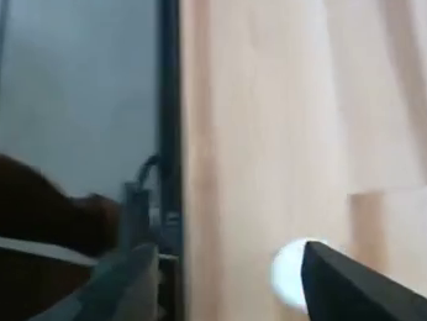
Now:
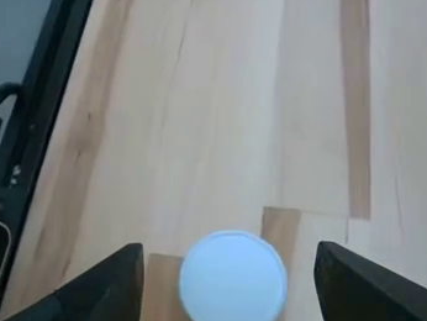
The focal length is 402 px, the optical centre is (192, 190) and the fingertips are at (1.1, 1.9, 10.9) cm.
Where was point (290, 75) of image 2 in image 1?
[346, 79]
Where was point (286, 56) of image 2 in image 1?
[339, 63]
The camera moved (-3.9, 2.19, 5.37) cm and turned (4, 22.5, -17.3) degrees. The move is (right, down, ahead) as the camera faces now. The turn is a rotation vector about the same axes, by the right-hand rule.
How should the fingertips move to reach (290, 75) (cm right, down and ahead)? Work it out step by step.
Same point in image 1: (346, 79)
Lens distortion: small
Without the rotation = (346, 79) rotated by (-4, -22.5, 17.3) degrees = (202, 139)
Shift in x = 202 - 290 = -88 px
Pixels from centre = 202 - 192 = 10 px
Depth = (focal length * move right - pixels from centre * move ahead) / shift = (402 * (-3.9) - 10 * 5.37) / (-88) = (-1567.8 - 53.7) / (-88) = -1621.5 / (-88) = 18.4 cm
Right of the camera = (x - centre x) * depth / focal length = (290 - 192) * 18.4 / 402 = 4.5 cm
Down from the camera = (y - centre y) * depth / focal length = (75 - 190) * 18.4 / 402 = -5.3 cm
From the fingertips = (right, down, depth) - fingertips = (4.5, -5.3, 18.4) - (1.1, 1.9, 10.9) = (3.4, -7.2, 7.5) cm
Would closing now pinch that exact spot? no
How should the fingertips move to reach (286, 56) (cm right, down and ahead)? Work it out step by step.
Same point in image 1: (339, 63)
Lens distortion: small
Without the rotation = (339, 63) rotated by (-4, -22.5, 17.3) degrees = (200, 123)
Shift in x = 200 - 286 = -86 px
Pixels from centre = 200 - 192 = 8 px
Depth = (focal length * move right - pixels from centre * move ahead) / shift = (402 * (-3.9) - 8 * 5.37) / (-86) = (-1567.8 - 42.96) / (-86) = -1610.76 / (-86) = 18.7 cm
Right of the camera = (x - centre x) * depth / focal length = (286 - 192) * 18.7 / 402 = 4.4 cm
Down from the camera = (y - centre y) * depth / focal length = (56 - 190) * 18.7 / 402 = -6.2 cm
From the fingertips = (right, down, depth) - fingertips = (4.4, -6.2, 18.7) - (1.1, 1.9, 10.9) = (3.3, -8.1, 7.8) cm
Would closing now pinch that exact spot? no
